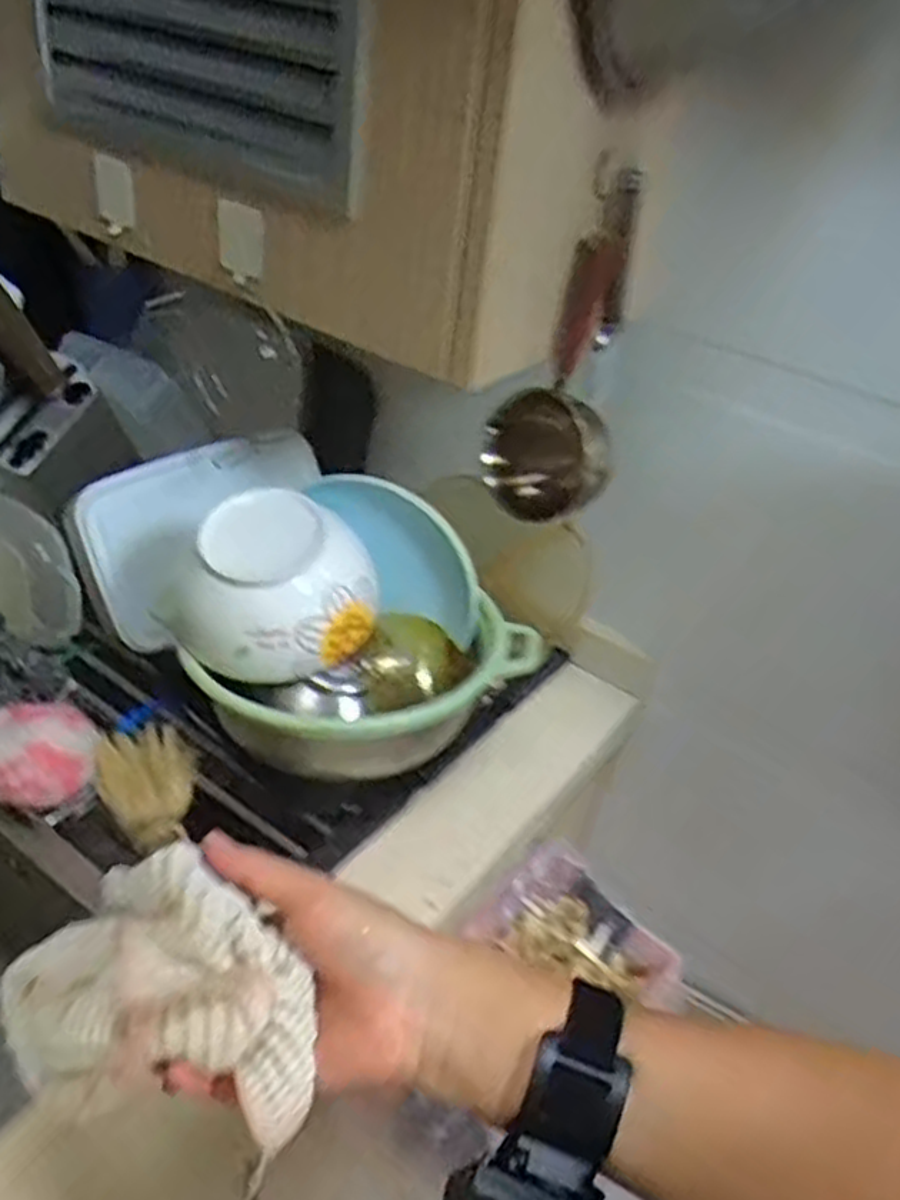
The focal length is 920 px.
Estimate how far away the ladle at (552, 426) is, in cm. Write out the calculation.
Edges: (599, 189), (561, 520)
Actual size ≈ 23.5 cm
Size in the image = √((599 − 561)² + (520 − 189)²) = 333 px
Distance from the camera = focal length × actual size ÷ size in the image = 920 × 23.5 ÷ 333 = 64.9 cm
